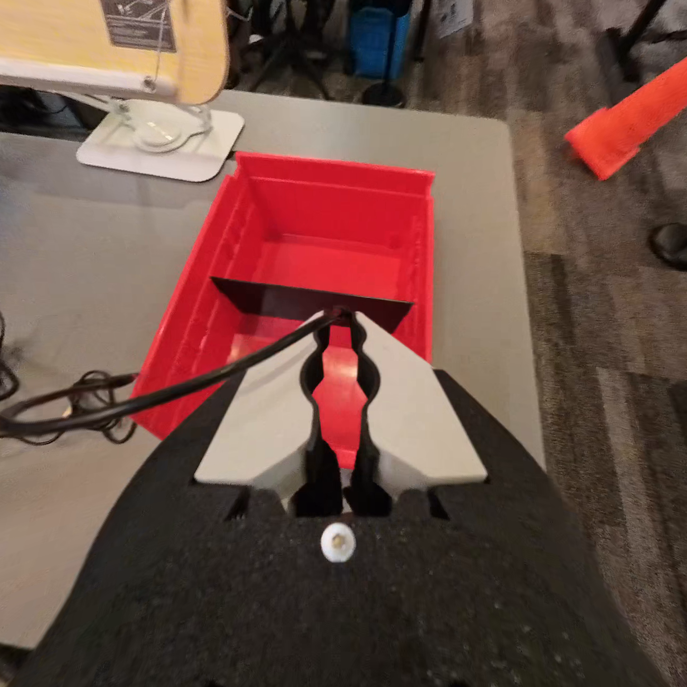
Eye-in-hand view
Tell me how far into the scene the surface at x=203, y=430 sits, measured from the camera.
74 mm

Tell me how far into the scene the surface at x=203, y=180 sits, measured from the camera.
429 mm

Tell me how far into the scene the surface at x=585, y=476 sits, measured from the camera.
907 mm

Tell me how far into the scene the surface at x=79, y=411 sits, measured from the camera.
296 mm

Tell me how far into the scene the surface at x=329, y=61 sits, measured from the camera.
1741 mm

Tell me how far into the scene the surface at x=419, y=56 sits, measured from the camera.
1760 mm

